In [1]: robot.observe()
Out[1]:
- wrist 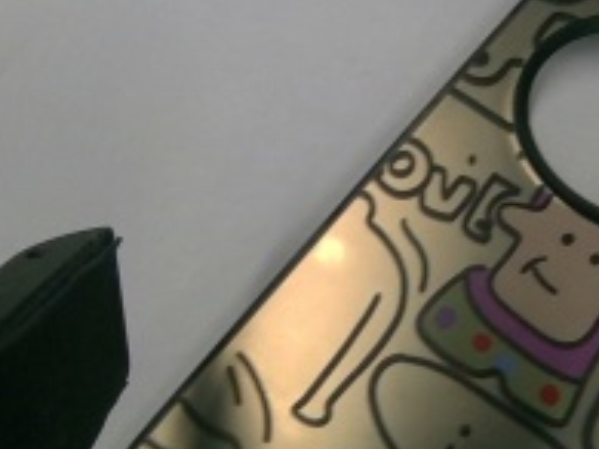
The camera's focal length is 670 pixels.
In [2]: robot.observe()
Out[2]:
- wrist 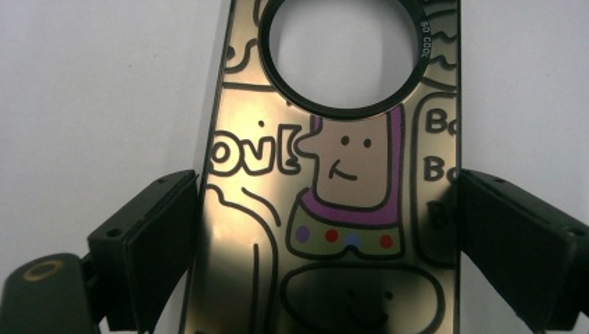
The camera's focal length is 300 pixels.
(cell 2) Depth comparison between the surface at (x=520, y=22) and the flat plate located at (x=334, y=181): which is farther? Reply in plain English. That would be the surface at (x=520, y=22).
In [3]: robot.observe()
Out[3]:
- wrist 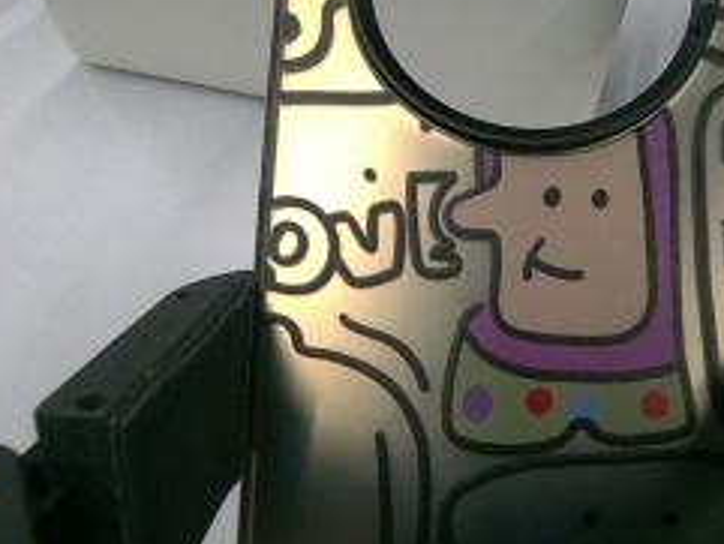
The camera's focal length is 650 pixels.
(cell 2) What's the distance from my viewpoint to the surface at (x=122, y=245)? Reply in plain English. Roughly 2.2 inches.
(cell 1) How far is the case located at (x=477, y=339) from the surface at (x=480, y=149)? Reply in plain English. They're about 1.6 inches apart.
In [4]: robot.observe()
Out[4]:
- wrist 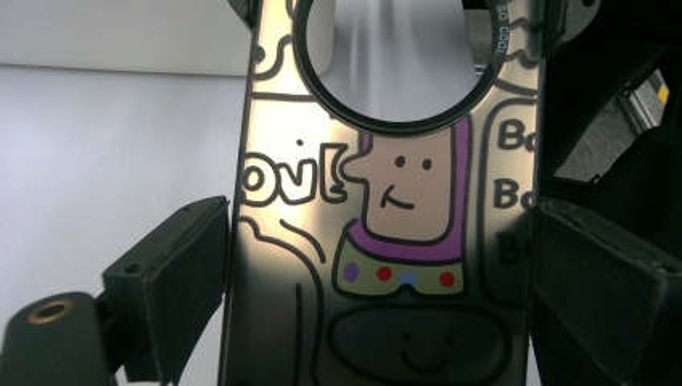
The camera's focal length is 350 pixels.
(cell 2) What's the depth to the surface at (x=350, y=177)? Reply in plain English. Close to 3.2 inches.
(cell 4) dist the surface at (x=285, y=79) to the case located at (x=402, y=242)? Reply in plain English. approx 2.0 inches
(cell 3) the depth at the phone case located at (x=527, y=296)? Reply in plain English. 3.2 inches from the camera.
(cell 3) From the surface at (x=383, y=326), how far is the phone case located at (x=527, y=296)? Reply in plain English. Around 0.7 inches, point to point.
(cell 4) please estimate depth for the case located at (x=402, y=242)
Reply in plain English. 3.3 inches or so.
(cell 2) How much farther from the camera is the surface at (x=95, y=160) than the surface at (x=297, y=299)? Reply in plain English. About 0.9 inches.
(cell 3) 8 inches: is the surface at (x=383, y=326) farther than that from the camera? no
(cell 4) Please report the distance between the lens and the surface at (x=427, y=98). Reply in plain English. It's roughly 9.5 inches from the lens.
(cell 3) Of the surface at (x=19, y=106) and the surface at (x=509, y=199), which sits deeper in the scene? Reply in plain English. The surface at (x=19, y=106).
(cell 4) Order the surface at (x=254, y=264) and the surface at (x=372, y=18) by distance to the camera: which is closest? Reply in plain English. The surface at (x=254, y=264) is closer to the camera.
